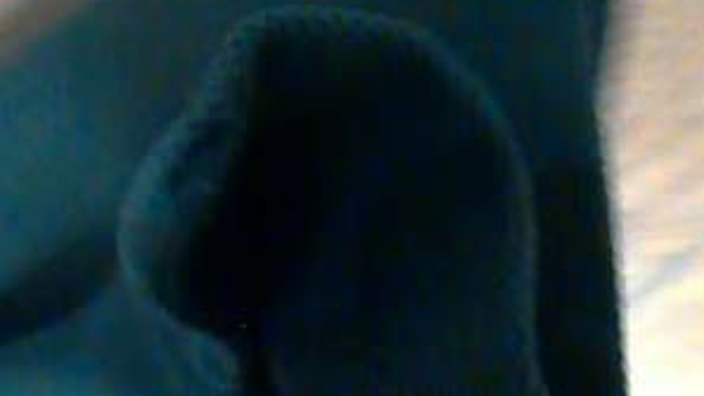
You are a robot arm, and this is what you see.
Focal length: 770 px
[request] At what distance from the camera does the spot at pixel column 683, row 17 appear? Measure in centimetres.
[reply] About 17.5 centimetres from the camera.
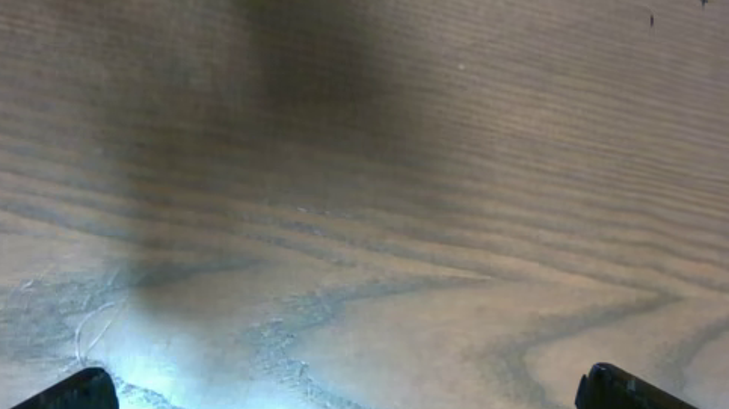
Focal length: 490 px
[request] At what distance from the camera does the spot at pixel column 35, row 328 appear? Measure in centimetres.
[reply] About 17.7 centimetres from the camera.
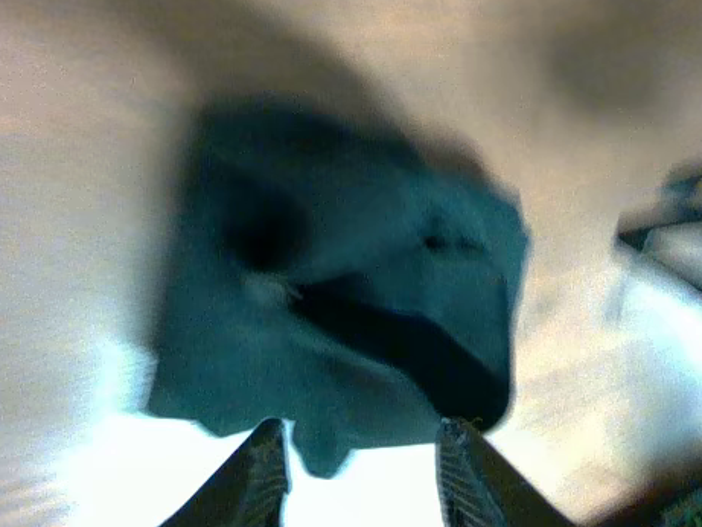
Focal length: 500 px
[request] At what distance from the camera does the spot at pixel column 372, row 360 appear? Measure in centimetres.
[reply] About 28.3 centimetres from the camera.
